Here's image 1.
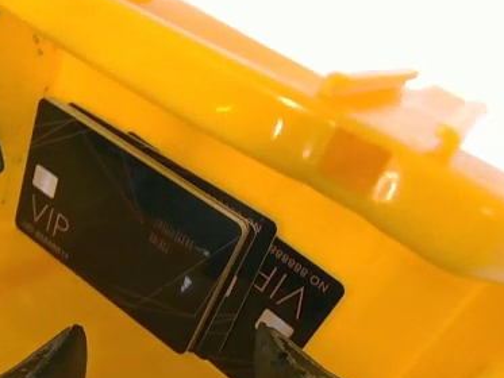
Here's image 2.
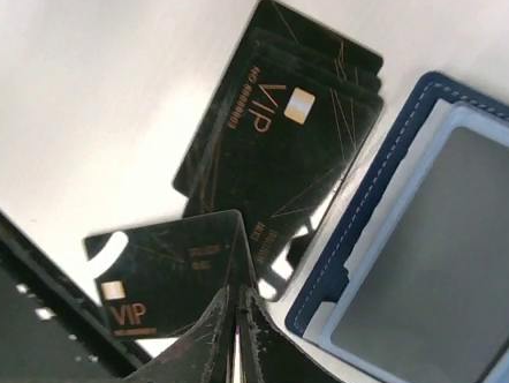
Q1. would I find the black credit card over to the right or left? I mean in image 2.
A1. left

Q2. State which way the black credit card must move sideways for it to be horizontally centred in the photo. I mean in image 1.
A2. right

